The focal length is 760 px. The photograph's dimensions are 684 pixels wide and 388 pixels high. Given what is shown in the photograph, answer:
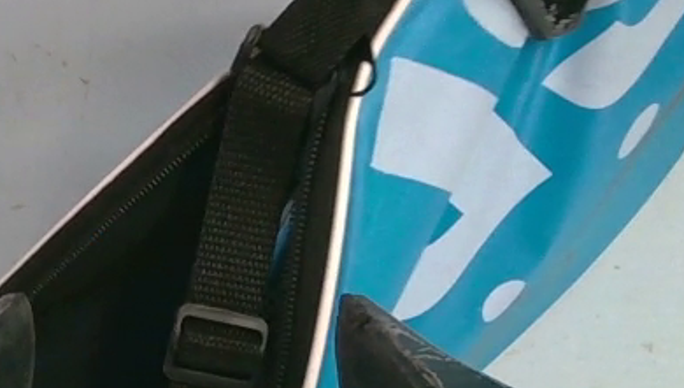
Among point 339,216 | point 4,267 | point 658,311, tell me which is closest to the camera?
point 339,216

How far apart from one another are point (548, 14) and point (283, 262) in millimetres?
95

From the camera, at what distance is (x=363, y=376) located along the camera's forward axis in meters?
0.123

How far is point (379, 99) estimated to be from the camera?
0.183 metres

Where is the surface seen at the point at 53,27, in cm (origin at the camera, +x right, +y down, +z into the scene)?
(-18.6, -10.9, 46.6)

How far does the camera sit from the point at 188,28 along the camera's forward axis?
44.4 cm

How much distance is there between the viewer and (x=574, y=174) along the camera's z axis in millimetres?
262

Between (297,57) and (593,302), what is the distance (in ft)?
0.795

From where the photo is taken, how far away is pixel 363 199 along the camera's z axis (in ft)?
0.613

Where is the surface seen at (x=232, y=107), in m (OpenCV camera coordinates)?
(-0.026, -0.020, 0.176)

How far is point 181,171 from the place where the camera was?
0.179 meters

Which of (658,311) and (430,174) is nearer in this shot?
(430,174)

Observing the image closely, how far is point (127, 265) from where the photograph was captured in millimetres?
179

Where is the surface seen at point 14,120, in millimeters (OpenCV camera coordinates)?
(-209, -48, 456)

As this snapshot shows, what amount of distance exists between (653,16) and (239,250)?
144mm

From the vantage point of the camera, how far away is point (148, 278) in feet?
0.589

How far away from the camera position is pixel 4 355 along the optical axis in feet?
0.372

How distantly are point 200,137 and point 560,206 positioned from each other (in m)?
0.138

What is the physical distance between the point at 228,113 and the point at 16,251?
31.1cm

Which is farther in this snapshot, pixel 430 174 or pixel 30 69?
pixel 30 69

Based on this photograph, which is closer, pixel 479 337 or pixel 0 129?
pixel 479 337

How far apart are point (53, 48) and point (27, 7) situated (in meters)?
0.040

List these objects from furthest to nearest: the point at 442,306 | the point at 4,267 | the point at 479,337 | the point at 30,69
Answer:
the point at 30,69
the point at 4,267
the point at 479,337
the point at 442,306
